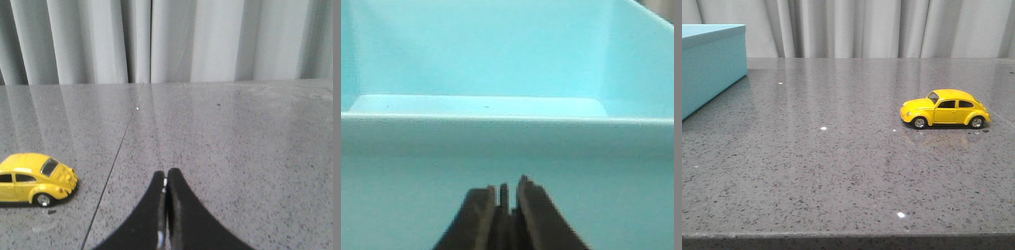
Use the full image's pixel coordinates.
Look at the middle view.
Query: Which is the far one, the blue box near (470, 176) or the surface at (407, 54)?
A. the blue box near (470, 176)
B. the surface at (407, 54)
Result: B.
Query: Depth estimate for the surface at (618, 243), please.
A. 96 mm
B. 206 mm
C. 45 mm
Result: B.
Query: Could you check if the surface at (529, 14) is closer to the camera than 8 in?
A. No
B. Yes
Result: A.
